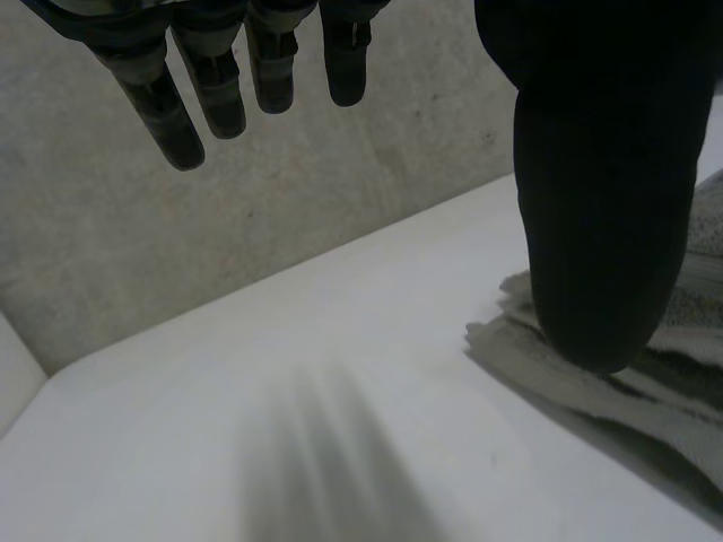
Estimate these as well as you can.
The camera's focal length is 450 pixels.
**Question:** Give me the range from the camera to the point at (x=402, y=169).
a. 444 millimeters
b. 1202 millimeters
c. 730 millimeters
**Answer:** c

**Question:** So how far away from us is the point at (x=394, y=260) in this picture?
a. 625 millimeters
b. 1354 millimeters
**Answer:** a

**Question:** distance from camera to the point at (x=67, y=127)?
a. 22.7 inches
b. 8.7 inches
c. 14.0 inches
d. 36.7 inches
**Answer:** a

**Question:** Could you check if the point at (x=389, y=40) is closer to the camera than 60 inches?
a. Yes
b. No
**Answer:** a

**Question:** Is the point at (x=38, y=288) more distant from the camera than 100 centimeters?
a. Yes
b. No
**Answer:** b

